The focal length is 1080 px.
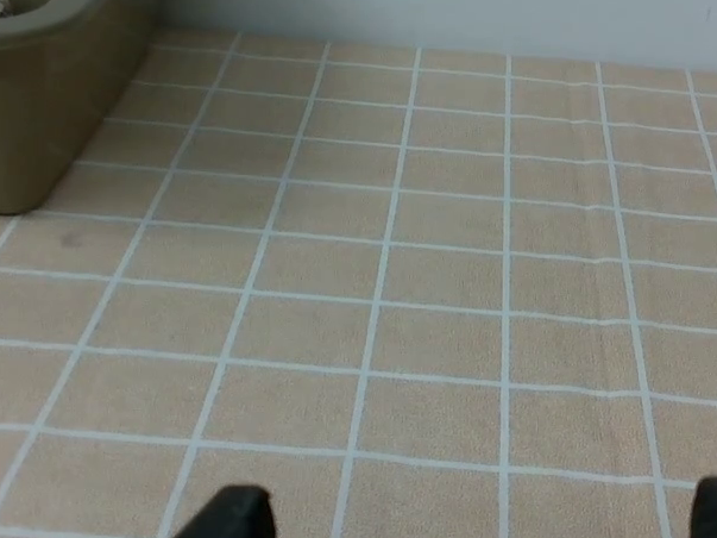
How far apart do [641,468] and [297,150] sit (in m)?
0.226

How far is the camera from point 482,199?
0.458 m

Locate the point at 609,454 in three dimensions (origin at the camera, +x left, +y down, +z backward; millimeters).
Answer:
(-79, 59, -336)

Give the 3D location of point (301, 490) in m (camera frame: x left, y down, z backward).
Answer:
(0.017, 0.066, -0.322)

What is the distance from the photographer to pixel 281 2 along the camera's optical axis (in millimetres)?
581

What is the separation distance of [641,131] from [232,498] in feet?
1.438

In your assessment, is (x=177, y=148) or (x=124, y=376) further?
(x=177, y=148)

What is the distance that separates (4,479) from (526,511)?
0.153 meters

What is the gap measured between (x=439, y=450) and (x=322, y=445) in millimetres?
36

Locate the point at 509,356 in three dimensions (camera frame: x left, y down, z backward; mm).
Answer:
(-53, 31, -374)

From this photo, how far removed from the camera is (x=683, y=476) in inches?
12.94

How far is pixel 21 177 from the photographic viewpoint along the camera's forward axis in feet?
1.386

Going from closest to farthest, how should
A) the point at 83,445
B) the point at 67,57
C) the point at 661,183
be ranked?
the point at 83,445 < the point at 67,57 < the point at 661,183

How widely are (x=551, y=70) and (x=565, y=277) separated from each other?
18.7 cm

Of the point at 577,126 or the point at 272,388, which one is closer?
the point at 272,388

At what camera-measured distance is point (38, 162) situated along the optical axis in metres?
0.425

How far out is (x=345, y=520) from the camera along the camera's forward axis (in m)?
0.313

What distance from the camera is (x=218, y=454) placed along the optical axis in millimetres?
334

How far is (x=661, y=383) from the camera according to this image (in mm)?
364

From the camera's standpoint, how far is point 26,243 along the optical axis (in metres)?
0.423

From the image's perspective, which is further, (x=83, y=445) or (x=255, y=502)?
(x=83, y=445)

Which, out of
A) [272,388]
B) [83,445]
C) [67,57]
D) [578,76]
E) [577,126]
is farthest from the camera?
[578,76]

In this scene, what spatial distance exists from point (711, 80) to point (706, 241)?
16.2cm
